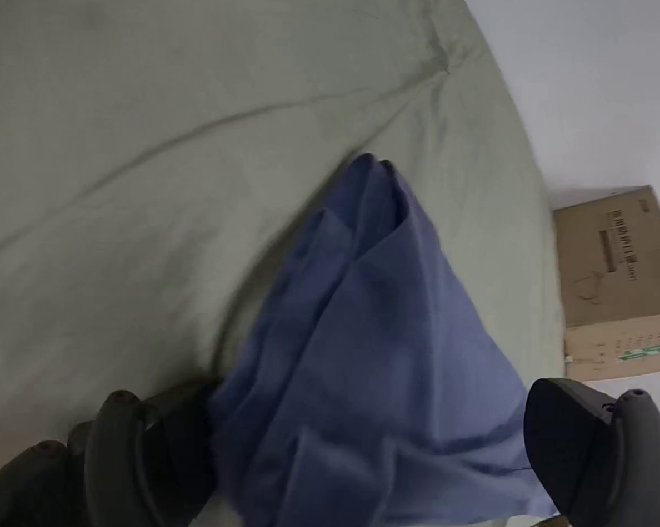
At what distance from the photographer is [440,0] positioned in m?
0.404

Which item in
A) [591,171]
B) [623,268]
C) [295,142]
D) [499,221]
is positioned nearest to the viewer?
[295,142]

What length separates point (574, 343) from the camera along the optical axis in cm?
86.1

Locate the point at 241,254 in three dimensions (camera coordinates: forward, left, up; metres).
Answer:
(0.101, 0.029, 0.003)

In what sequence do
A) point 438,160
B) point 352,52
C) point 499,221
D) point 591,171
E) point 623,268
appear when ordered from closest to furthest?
point 352,52, point 438,160, point 499,221, point 623,268, point 591,171

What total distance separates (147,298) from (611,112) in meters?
1.323

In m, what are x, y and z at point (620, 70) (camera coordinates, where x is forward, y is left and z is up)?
(0.588, -0.929, 0.634)

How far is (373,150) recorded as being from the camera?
17.0 centimetres

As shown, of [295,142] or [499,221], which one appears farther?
[499,221]

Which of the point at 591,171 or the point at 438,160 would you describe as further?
the point at 591,171

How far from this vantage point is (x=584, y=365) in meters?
0.941

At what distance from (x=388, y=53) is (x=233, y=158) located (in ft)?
0.596

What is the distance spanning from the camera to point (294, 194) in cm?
12.2

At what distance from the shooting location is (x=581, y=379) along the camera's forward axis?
101.9 cm

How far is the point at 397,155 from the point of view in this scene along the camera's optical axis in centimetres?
18.9

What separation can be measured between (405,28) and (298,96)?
21.1 centimetres

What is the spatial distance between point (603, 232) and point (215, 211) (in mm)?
1365

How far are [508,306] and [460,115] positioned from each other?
0.768ft

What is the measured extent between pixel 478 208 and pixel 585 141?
1041 mm

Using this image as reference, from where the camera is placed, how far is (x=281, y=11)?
132 mm

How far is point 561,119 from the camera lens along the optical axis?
843mm

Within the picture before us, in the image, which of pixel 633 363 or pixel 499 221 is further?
pixel 633 363

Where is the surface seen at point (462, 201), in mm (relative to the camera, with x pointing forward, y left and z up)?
(264, -119, 56)
